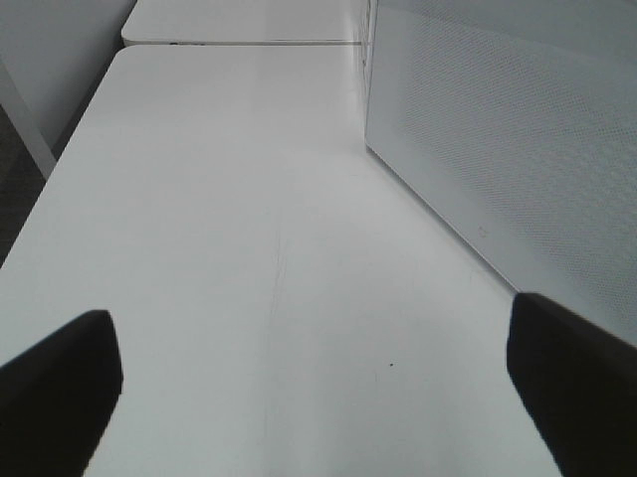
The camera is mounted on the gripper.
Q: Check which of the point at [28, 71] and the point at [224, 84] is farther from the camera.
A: The point at [224, 84]
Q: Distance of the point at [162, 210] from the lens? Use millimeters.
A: Approximately 505 mm
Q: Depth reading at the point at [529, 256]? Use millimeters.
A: Approximately 387 mm
